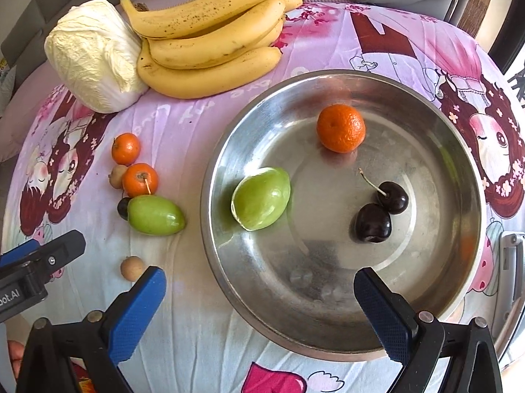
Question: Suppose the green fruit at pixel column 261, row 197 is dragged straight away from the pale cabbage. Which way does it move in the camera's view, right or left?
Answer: right

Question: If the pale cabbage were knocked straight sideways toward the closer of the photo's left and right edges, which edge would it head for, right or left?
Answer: left

